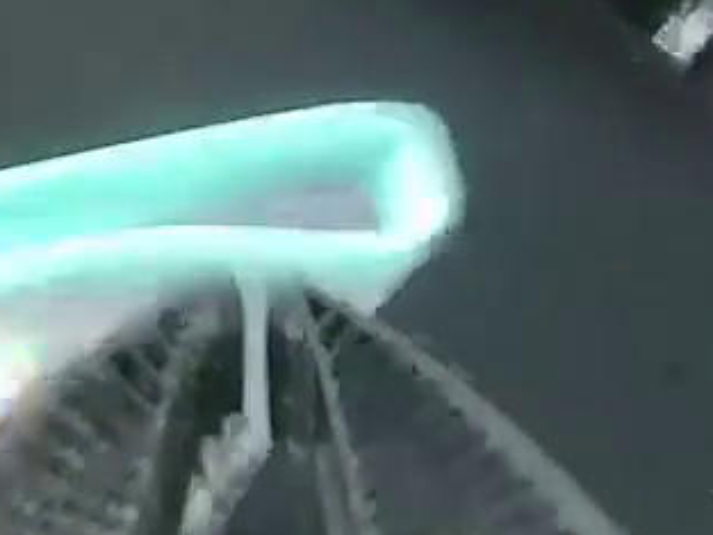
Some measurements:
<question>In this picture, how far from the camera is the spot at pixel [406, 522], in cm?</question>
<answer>9.7 centimetres.</answer>
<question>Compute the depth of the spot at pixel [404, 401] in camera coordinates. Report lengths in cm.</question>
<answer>11.4 centimetres.</answer>
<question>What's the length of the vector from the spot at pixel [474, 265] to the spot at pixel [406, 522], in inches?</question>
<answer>13.4 inches.</answer>
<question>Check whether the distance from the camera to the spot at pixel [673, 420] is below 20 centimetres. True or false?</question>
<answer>False.</answer>
